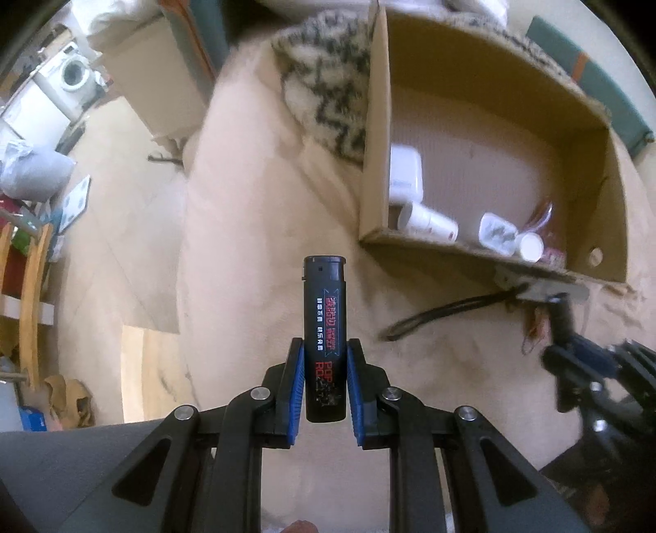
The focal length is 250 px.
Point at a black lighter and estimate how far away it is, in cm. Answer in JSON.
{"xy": [324, 287], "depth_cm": 11.3}
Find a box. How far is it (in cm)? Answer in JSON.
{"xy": [504, 137], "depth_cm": 20.1}
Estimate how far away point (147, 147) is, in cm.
84.0
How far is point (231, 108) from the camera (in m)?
0.263
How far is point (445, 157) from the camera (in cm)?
20.8
